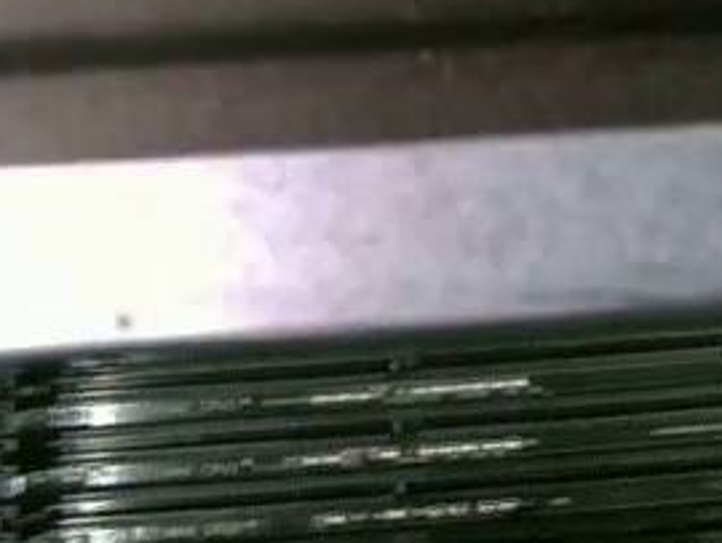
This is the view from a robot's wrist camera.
### What depth would a depth sensor at the camera report for the surface at [338, 413], in inches? Round it.
7

### depth of the surface at [629, 445]
Give it in inches. Round it.
7

### Where along the depth axis is the surface at [236, 359], counting from the camera, in inches? Round it.
7

### distance from camera to the surface at [375, 490], in inches? Round it.
7

### What's the as-the-crow-flies distance from the surface at [236, 359] to the surface at [629, 445], in inches? Round it.
3

### Give me the depth of the surface at [651, 397]. Give it in inches. Round it.
7

